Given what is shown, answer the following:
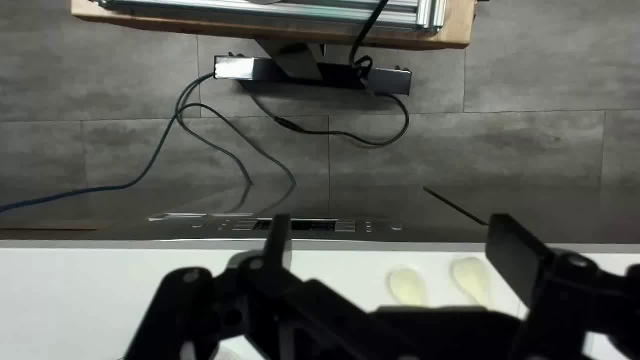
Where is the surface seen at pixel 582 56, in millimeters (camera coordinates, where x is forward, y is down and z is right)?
(1229, -421, 869)

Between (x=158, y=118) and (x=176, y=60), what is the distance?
225 millimetres

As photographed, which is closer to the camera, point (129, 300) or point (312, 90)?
point (129, 300)

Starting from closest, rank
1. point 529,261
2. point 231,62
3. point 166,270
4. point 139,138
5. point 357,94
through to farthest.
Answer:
point 529,261
point 166,270
point 231,62
point 357,94
point 139,138

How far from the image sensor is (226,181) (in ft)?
4.52

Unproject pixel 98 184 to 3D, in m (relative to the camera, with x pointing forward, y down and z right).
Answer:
(1.437, 0.009, -0.877)

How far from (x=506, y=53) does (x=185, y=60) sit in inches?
44.40

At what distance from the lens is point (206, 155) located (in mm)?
1374

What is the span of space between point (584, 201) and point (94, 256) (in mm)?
1068

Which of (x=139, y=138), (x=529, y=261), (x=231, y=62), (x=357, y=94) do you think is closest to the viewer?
(x=529, y=261)

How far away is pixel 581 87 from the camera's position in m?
1.24

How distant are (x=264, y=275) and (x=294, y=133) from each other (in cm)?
124.1

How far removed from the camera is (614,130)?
1246mm

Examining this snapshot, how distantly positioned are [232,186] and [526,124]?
3.504 feet

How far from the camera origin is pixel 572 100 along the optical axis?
124.5 centimetres

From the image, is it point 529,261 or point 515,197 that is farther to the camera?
point 515,197

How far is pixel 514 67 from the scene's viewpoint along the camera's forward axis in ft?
4.09

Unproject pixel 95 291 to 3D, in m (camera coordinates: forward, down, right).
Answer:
(0.484, 0.144, -0.299)

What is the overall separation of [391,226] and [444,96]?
34.48 inches

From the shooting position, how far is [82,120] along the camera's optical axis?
4.645ft

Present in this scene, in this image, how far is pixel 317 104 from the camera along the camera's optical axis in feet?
4.30

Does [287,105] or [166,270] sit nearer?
[166,270]

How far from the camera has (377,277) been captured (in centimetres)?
44.5
